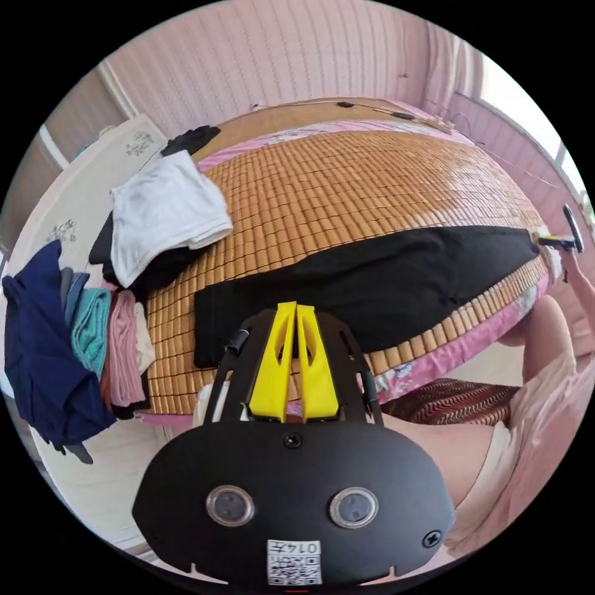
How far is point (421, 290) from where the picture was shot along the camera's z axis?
278 millimetres

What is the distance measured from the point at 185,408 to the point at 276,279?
332 millimetres

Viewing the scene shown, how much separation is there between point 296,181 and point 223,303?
0.39 meters

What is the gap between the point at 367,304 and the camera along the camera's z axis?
285 millimetres

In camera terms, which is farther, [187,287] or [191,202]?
[187,287]

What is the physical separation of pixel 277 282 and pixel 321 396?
27.2cm

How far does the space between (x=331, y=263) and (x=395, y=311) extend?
14.6 centimetres

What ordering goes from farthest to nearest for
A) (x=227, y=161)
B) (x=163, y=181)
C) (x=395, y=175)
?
(x=227, y=161), (x=395, y=175), (x=163, y=181)

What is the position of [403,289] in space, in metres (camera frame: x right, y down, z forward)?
(0.191, -0.027, 0.284)

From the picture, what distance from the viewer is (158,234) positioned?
0.24 m

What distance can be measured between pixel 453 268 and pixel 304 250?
325 millimetres

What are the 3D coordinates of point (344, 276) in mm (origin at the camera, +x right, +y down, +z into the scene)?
(83, -49, 308)

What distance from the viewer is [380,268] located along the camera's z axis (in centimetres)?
30.5

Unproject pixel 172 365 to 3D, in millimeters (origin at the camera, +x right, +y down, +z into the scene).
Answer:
(-283, 138, 317)

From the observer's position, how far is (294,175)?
17.55 inches

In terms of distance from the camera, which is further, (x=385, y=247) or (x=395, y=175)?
(x=395, y=175)

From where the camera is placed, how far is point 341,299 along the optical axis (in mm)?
295

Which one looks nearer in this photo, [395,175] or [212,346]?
[212,346]

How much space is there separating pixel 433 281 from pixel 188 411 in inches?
22.10

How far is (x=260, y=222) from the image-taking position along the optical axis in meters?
0.40

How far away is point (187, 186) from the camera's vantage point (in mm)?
279

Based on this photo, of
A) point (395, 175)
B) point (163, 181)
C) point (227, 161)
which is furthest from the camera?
point (227, 161)

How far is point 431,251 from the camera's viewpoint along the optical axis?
302mm
